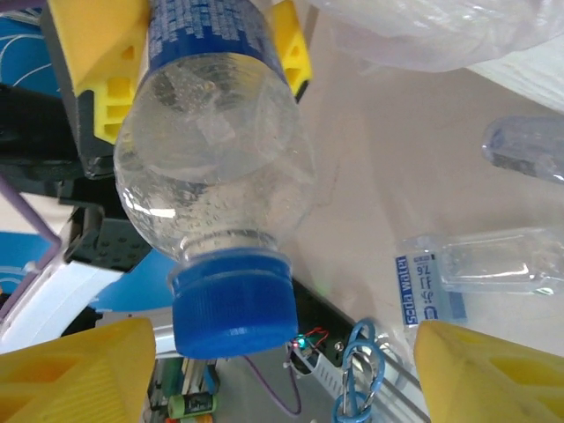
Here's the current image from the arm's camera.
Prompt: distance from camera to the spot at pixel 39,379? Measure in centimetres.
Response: Approximately 6.7 centimeters.

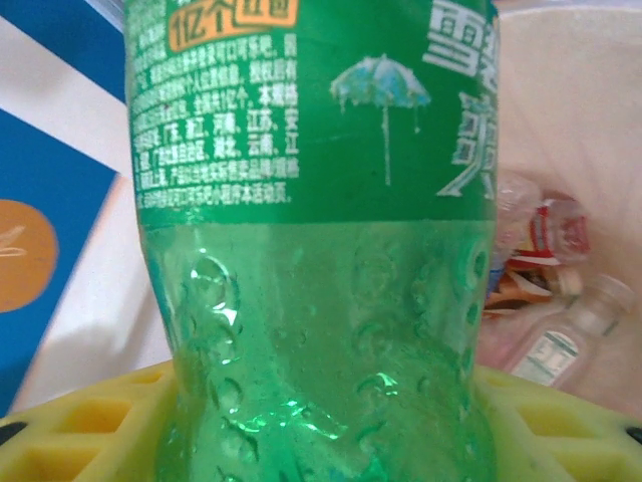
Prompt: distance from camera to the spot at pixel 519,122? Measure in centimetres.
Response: Approximately 28.7 centimeters.

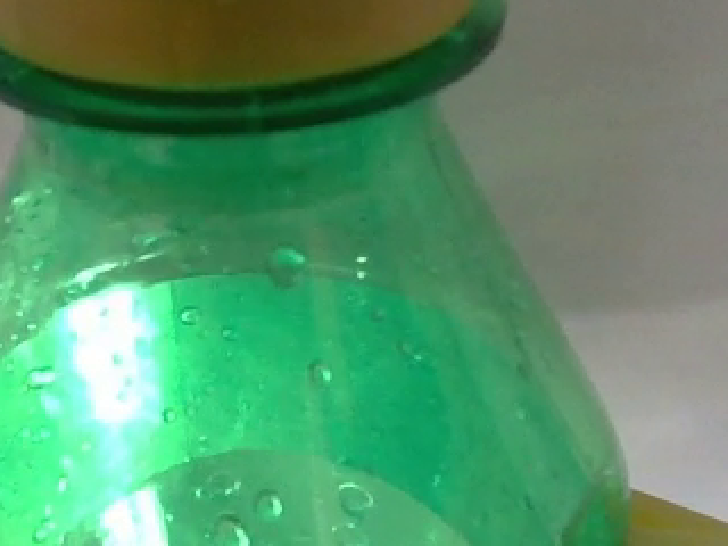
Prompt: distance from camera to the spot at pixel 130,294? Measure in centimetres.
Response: Approximately 7.7 centimeters.

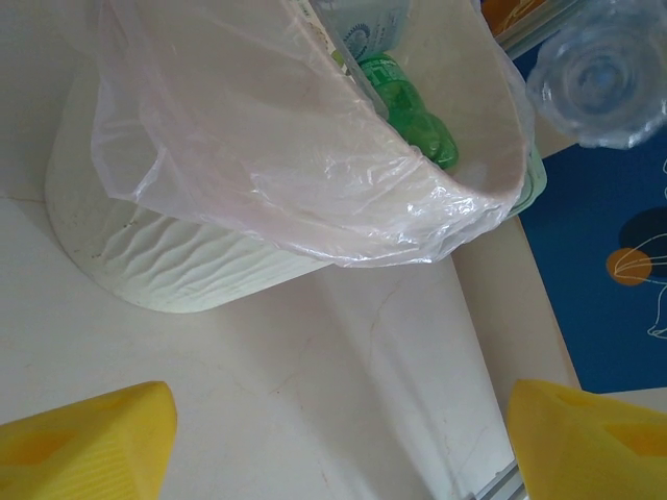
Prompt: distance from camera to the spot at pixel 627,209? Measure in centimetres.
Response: Approximately 66.0 centimeters.

